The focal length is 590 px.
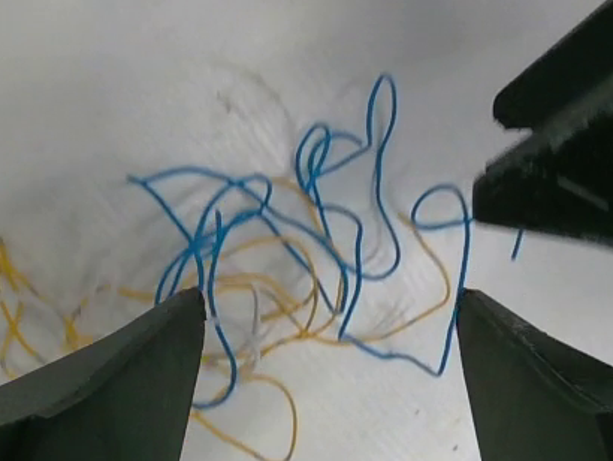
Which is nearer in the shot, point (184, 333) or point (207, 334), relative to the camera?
point (184, 333)

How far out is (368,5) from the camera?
0.248 meters

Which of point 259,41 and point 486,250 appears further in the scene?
point 486,250

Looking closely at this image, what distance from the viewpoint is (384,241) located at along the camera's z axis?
26.1 centimetres

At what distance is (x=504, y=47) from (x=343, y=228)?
4.44 inches

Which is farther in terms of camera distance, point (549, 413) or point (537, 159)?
point (537, 159)

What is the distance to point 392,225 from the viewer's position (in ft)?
0.855

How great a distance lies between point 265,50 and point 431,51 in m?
0.074

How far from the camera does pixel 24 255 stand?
0.226m

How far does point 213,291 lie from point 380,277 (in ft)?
0.242

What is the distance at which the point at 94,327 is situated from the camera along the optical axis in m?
0.234

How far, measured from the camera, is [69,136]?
0.226m

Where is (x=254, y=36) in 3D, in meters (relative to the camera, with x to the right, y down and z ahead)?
(-0.021, -0.078, 0.238)

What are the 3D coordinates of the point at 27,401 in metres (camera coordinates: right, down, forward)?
(-0.037, 0.023, 0.079)

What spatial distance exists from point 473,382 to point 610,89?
0.234 ft

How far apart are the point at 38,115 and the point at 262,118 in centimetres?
8.4

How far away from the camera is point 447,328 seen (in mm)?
273

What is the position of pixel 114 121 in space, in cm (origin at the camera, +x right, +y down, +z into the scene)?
(-7.4, -4.2, 22.9)

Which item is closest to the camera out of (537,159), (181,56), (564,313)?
(537,159)

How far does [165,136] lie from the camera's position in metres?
0.234

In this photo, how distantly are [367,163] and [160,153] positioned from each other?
0.086 metres

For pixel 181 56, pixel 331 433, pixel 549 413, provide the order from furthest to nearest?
pixel 331 433
pixel 181 56
pixel 549 413

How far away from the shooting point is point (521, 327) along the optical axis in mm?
112
